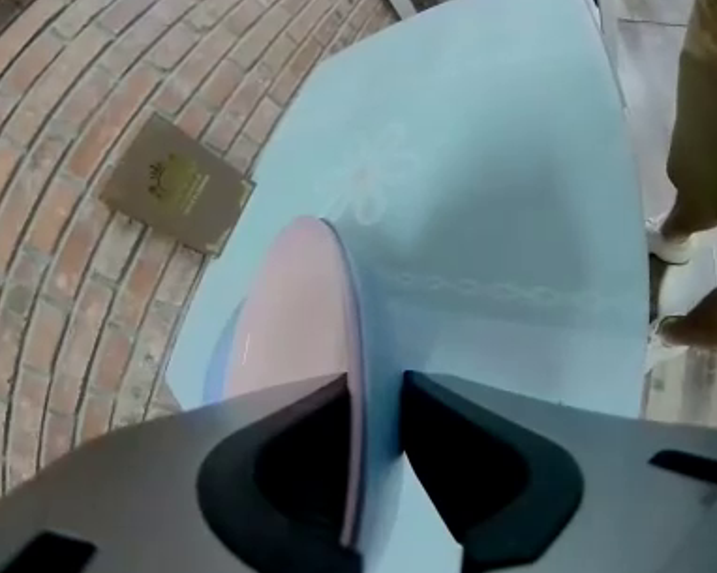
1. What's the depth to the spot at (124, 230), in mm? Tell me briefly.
Depth: 416 mm.
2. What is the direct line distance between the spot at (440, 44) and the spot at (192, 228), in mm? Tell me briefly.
Around 522 mm.
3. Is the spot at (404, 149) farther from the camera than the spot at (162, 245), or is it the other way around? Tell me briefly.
I think the spot at (162, 245).
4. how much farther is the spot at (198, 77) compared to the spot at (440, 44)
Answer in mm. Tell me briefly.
Roughly 103 mm.
